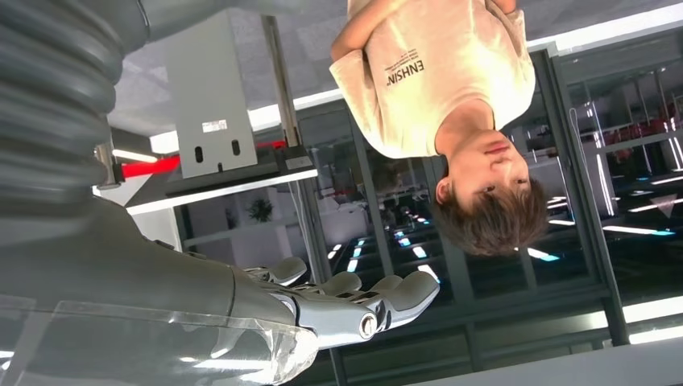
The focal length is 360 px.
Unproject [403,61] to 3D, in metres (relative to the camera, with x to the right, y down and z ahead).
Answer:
(0.142, -0.301, 0.828)

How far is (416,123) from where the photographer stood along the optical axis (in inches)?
33.58

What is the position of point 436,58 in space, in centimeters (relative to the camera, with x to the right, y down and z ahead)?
(21.2, -29.9, 80.2)

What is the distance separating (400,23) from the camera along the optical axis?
81.8 centimetres

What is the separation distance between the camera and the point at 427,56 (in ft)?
2.650

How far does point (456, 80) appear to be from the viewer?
79.9 cm

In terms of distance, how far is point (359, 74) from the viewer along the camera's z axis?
2.917 ft

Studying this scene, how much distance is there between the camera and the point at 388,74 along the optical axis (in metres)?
0.847

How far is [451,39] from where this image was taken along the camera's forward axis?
0.788 m

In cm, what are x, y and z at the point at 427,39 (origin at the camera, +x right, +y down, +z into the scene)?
(19.1, -34.1, 80.4)

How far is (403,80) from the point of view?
2.746ft

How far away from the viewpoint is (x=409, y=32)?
0.815m
